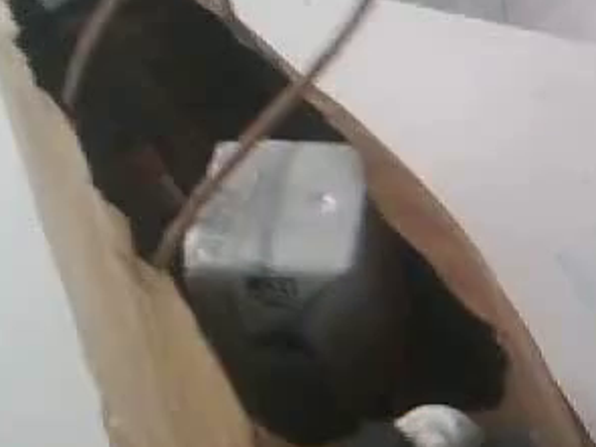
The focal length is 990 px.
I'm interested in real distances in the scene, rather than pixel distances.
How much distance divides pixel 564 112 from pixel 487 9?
20.0 cm

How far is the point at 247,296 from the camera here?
25.0 centimetres

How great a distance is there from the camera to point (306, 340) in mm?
254

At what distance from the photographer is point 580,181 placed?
1.991 feet

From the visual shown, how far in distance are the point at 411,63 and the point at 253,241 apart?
1.635 ft

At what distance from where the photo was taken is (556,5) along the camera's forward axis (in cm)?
78.0

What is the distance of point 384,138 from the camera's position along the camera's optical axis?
66.9cm

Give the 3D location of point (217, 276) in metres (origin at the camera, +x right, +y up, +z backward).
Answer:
(-0.019, -0.013, -0.248)

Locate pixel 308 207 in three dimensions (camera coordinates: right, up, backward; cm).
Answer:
(0.3, 0.4, -25.3)

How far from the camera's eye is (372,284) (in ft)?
0.822

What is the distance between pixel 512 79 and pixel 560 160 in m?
0.091

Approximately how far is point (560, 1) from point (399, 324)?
578 millimetres

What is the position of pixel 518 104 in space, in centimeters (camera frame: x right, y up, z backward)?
(15.0, 8.2, -66.9)

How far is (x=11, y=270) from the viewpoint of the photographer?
644 mm

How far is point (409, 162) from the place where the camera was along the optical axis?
648 mm

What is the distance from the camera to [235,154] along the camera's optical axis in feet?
0.864
